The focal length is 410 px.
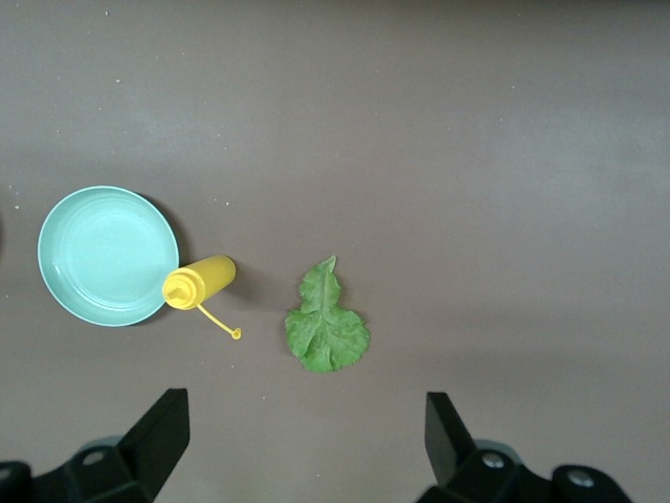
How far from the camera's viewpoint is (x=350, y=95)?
0.56m

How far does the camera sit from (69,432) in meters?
0.62

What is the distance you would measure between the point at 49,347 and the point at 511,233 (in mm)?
706

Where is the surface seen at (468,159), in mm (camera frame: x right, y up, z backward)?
(183, 131, -565)

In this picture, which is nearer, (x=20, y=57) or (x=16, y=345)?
(x=20, y=57)

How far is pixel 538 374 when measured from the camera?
0.60 meters

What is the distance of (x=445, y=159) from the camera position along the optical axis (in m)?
0.56

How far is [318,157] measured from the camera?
22.31 inches

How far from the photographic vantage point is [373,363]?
60.5 centimetres

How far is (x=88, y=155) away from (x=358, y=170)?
0.38 m

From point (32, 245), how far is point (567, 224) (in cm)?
77.6

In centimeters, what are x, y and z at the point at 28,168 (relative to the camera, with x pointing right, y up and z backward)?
(-44.1, 12.1, -57.3)

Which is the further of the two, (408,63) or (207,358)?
(207,358)

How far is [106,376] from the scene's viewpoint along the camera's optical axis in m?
0.61

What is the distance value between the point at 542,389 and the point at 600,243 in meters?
0.23

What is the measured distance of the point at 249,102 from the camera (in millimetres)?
557

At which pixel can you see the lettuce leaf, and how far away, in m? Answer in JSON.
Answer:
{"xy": [325, 325], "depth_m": 0.585}

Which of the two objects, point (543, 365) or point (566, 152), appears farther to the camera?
point (543, 365)
